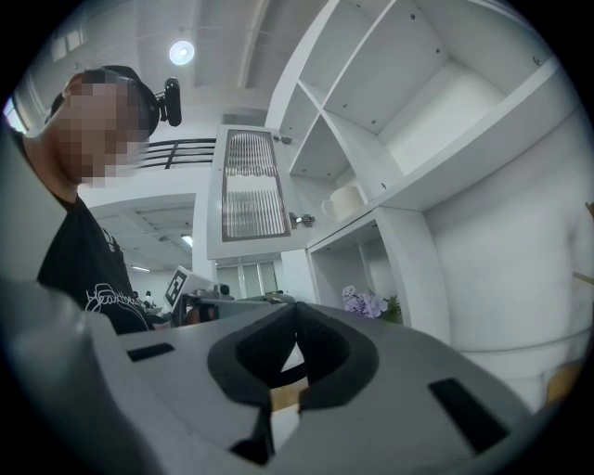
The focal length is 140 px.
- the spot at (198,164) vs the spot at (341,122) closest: the spot at (341,122)
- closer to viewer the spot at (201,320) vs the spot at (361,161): the spot at (201,320)
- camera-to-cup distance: 33.3 centimeters
